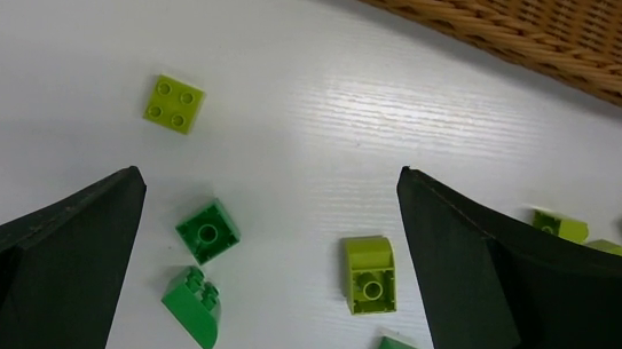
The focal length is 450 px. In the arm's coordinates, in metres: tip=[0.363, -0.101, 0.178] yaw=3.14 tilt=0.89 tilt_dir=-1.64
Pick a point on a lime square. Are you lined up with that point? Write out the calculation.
Lime square: pixel (173, 103)
Where the gripper would land if lowered straight down: (259, 152)
Offset right in the picture ~ -0.057 m
Offset up in the picture ~ 0.034 m
Picture right, in the arm's axes = (cos(yaw), sin(yaw)) = (cos(3.14), sin(3.14)) = (-1.000, 0.002)
Picture up, in the arm's axes = (-sin(yaw), cos(yaw)) = (-0.002, -1.000)
Move = offset right * picture right + offset up * picture up = -0.057 * (-1.000, 0.002) + 0.034 * (-0.002, -1.000) = (0.057, -0.034) m
New position = tip + move = (0.363, -0.101) + (0.057, -0.034) = (0.420, -0.135) m
Distance to move = sqrt(0.057**2 + (-0.034)**2) = 0.066 m
Lined up (within 0.02 m)? 0.066 >= 0.02, so no
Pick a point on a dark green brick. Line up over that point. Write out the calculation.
Dark green brick: pixel (207, 231)
Where the gripper would land if lowered straight down: (259, 152)
Offset right in the picture ~ -0.036 m
Offset up in the picture ~ -0.052 m
Picture right, in the arm's axes = (cos(yaw), sin(yaw)) = (cos(3.14), sin(3.14)) = (-1.000, 0.002)
Picture up, in the arm's axes = (-sin(yaw), cos(yaw)) = (-0.002, -1.000)
Move = offset right * picture right + offset up * picture up = -0.036 * (-1.000, 0.002) + (-0.052) * (-0.002, -1.000) = (0.036, 0.052) m
New position = tip + move = (0.363, -0.101) + (0.036, 0.052) = (0.399, -0.049) m
Distance to move = sqrt(0.036**2 + 0.052**2) = 0.063 m
Already lined up (within 0.02 m)? 0.063 >= 0.02, so no
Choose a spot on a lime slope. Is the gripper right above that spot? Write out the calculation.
Lime slope: pixel (369, 275)
Where the gripper would land if lowered straight down: (259, 152)
Offset right in the picture ~ 0.075 m
Offset up in the picture ~ -0.086 m
Picture right, in the arm's axes = (cos(yaw), sin(yaw)) = (cos(3.14), sin(3.14)) = (-1.000, 0.002)
Picture up, in the arm's axes = (-sin(yaw), cos(yaw)) = (-0.002, -1.000)
Move = offset right * picture right + offset up * picture up = 0.075 * (-1.000, 0.002) + (-0.086) * (-0.002, -1.000) = (-0.075, 0.086) m
New position = tip + move = (0.363, -0.101) + (-0.075, 0.086) = (0.288, -0.015) m
Distance to move = sqrt((-0.075)**2 + 0.086**2) = 0.114 m
Lined up (within 0.02 m)? 0.114 >= 0.02, so no
